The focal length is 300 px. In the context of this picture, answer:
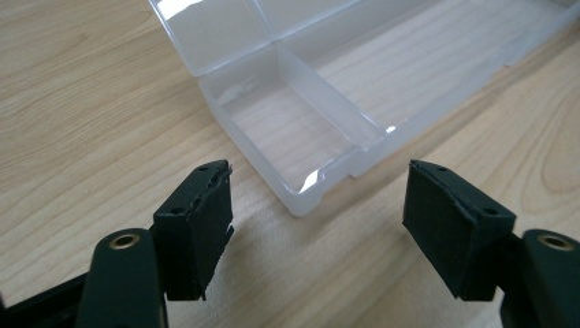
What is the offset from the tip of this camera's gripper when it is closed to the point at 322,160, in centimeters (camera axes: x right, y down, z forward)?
(0.4, -0.9, 1.3)

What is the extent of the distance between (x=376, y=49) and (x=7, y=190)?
18.7cm

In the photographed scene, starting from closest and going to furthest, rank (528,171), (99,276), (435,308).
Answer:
(99,276), (435,308), (528,171)

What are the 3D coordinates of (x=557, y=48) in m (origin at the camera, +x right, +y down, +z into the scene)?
(0.143, -0.062, 0.158)

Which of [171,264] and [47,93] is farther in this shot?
[47,93]

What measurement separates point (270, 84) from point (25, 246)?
122mm

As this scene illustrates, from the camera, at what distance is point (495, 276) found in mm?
67

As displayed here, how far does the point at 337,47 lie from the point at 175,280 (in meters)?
0.144

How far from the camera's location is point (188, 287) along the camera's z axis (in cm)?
7.0

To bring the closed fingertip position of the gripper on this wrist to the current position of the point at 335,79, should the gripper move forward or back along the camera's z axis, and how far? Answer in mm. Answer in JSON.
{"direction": "forward", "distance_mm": 38}

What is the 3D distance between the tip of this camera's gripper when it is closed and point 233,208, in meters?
0.033

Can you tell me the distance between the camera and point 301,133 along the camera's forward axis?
0.440ft

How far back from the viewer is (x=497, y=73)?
150mm

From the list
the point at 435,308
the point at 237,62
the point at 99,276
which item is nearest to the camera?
the point at 99,276

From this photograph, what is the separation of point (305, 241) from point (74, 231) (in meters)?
0.089

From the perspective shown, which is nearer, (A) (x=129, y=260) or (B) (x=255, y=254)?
(A) (x=129, y=260)

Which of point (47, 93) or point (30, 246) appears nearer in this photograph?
point (30, 246)

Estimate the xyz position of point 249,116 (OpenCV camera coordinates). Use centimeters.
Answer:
(-1.9, -2.2, 14.1)

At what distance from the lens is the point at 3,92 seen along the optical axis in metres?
0.157

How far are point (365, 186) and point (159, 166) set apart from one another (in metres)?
0.088

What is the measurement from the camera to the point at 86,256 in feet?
0.355

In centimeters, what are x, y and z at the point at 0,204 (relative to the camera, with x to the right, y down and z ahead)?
(-11.9, 1.6, 12.1)

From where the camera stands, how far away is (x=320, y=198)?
0.116 metres

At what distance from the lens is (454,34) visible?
0.167m

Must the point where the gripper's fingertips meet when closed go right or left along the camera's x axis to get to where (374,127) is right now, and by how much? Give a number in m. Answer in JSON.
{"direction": "right", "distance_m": 0.028}

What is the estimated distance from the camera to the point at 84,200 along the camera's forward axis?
121mm

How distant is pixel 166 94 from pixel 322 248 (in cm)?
10.9
